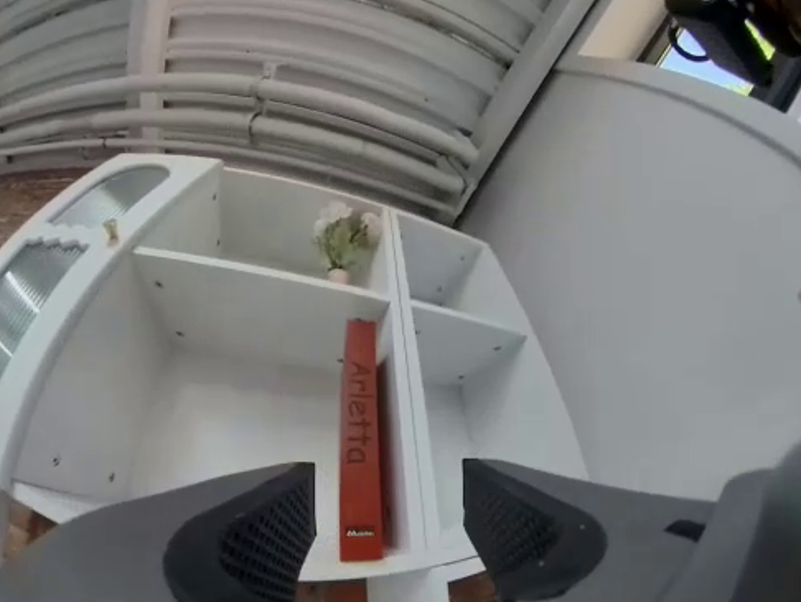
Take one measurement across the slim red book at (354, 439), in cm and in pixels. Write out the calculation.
Physical span ≈ 3.9 cm
Edge pixels: (339, 440), (380, 439)
Span in pixels = √((380 - 339)² + (440 - 439)²) = 41 px
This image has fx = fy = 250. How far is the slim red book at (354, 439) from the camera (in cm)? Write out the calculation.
Distance = focal length · physical span / span in pixels = 250 · 3.9 / 41 = 23.8 cm
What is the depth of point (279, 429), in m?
0.421
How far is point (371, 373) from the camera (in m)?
0.274
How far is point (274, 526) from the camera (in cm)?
6.2
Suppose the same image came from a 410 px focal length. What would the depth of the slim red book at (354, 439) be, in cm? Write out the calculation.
Distance = focal length · physical span / span in pixels = 410 · 3.9 / 41 = 39.0 cm
